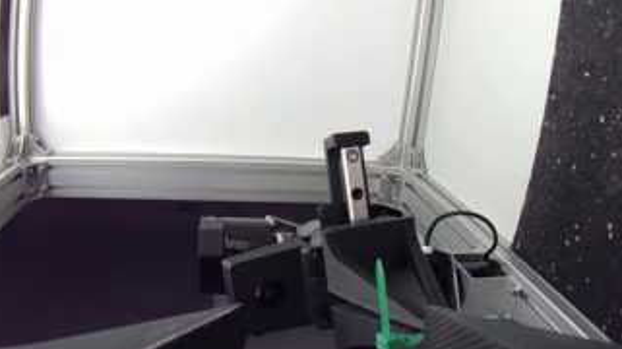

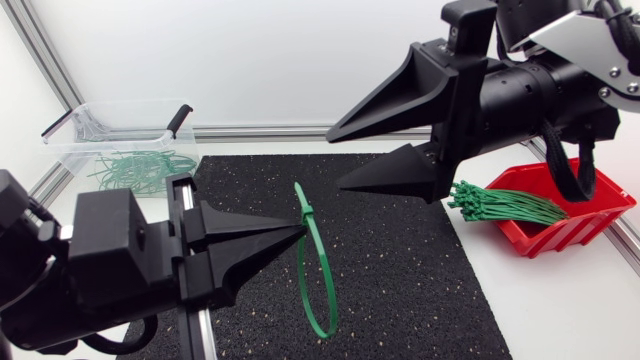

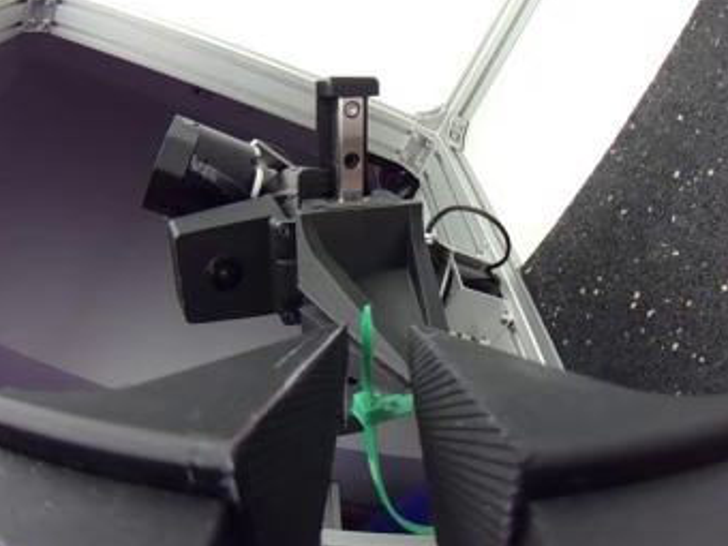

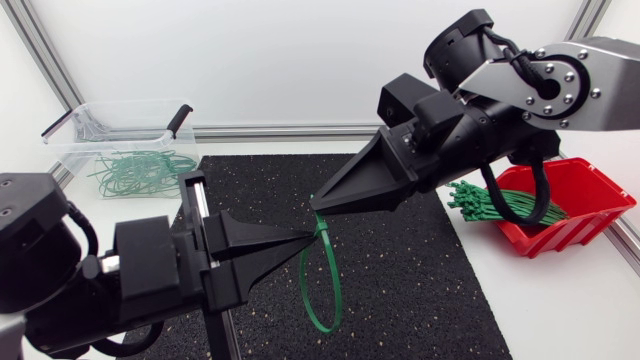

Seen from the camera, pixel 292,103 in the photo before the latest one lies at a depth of 73 cm.
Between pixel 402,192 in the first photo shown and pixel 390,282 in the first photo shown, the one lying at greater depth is pixel 402,192 in the first photo shown.
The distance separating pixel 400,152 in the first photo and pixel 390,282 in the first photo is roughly 66 cm.
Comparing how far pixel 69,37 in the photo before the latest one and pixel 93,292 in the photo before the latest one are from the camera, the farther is pixel 93,292 in the photo before the latest one.
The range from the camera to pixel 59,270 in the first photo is 212 cm.
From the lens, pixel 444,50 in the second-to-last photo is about 73 cm away.
